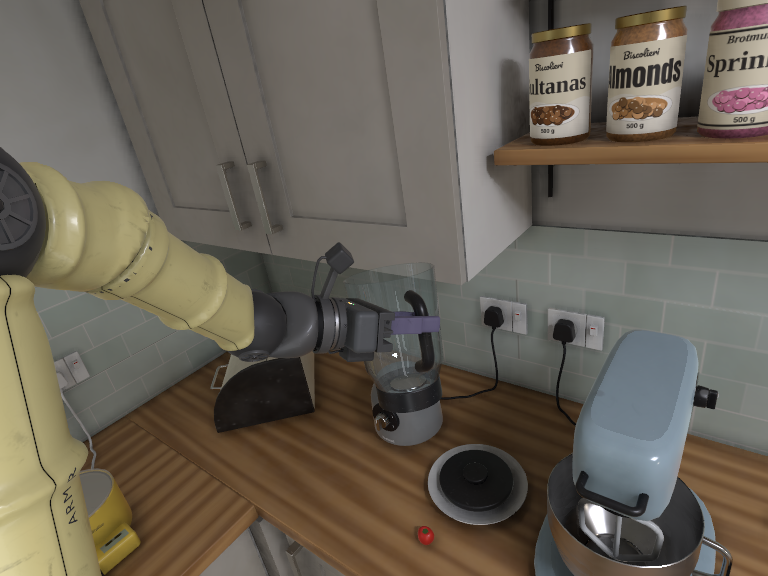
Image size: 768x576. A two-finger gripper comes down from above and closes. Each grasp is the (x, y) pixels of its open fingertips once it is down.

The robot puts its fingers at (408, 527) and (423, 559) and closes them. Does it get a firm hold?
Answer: No

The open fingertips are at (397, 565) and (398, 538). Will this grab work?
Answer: No

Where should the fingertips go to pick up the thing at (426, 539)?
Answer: [[413, 541], [439, 537]]

